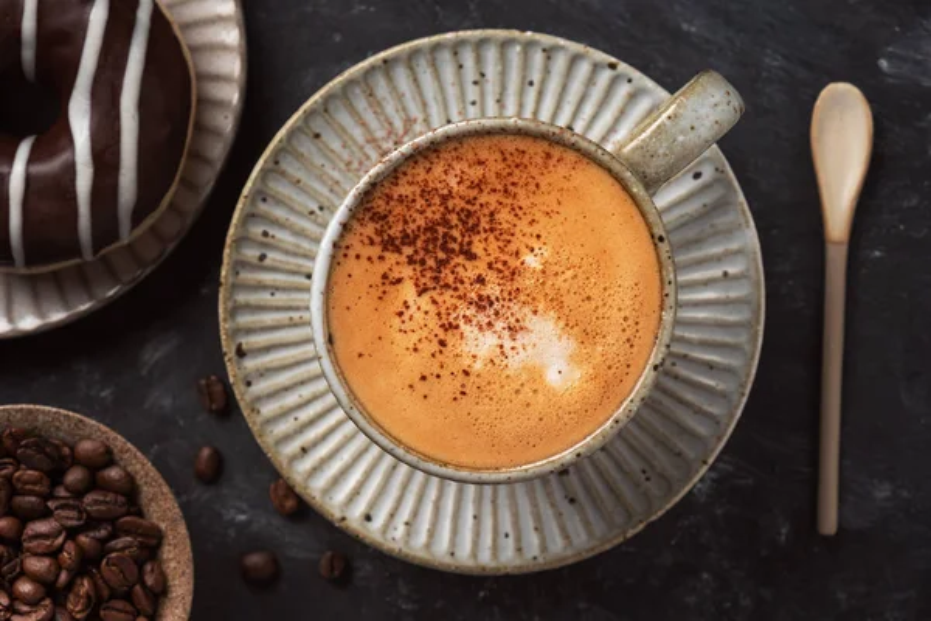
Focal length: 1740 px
- how far away is the saucer located at column 356, row 458 from the camera in this shot
[cm]
= 49.2
- how far away is the coffee cup located at column 500, row 336 from the camera in this shot
[cm]
= 44.1
- how far away is the ceramic cup located at column 627, row 168 from the camera in this shot
[cm]
= 43.4
- how far away is the spoon handle located at column 830, row 384 from the camera in this shot
[cm]
= 52.6
- how far away is point column 899, row 468 from the camera in this shot
[cm]
= 53.6
